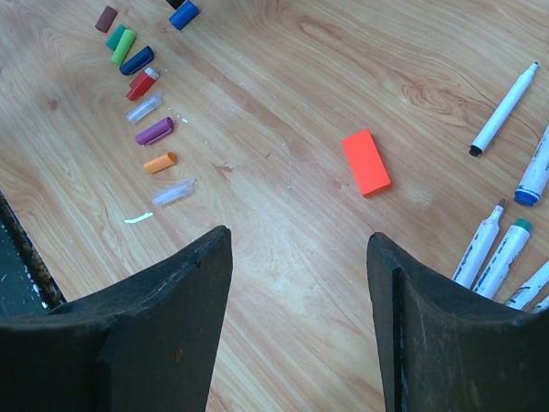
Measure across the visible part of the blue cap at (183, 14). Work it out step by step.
Real span ≈ 3.1 cm
Edges: (173, 25), (194, 4)
Span in the image = √((194 − 173)² + (25 − 4)²) = 30 px
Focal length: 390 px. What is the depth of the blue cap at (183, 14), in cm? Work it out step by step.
Distance from the camera = focal length × real span / span in the image = 390 × 3.1 / 30 = 40.3 cm
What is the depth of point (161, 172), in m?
0.387
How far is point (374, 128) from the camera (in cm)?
32.6
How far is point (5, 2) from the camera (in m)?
0.553
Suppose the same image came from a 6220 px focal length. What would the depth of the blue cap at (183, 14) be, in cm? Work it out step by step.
Distance from the camera = focal length × real span / span in the image = 6220 × 3.1 / 30 = 642.7 cm
